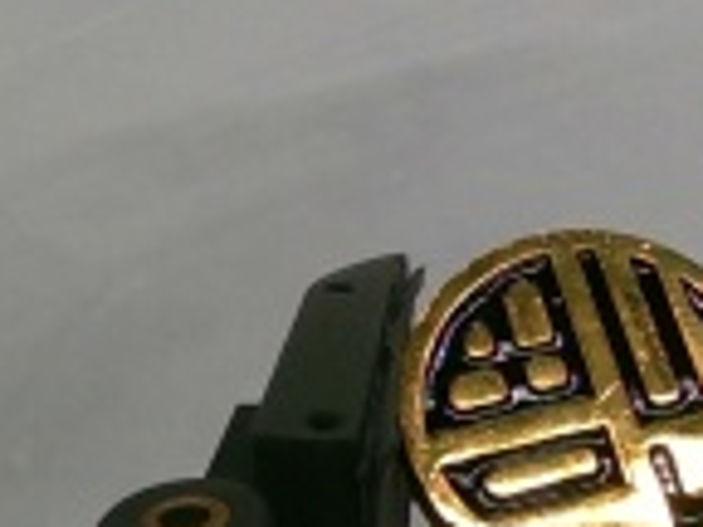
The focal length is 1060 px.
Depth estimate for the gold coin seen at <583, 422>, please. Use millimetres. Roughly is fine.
86mm
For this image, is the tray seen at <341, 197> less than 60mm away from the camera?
not in the image
